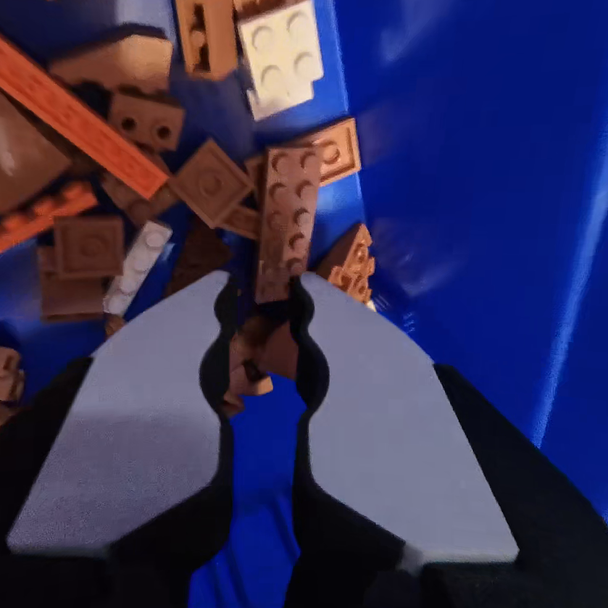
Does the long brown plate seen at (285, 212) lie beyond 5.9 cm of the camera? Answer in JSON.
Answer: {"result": true}
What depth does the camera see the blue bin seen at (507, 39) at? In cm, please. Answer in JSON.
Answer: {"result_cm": 8.0}
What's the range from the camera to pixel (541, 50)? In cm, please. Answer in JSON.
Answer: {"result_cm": 7.6}
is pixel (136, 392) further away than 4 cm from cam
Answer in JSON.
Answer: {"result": true}
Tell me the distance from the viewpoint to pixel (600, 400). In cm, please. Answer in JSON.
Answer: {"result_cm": 10.3}
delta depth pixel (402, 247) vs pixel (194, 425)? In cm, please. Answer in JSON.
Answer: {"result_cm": 6.9}
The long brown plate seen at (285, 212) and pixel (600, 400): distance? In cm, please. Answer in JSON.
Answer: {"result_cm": 8.6}
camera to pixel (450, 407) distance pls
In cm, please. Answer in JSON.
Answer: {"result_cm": 8.8}
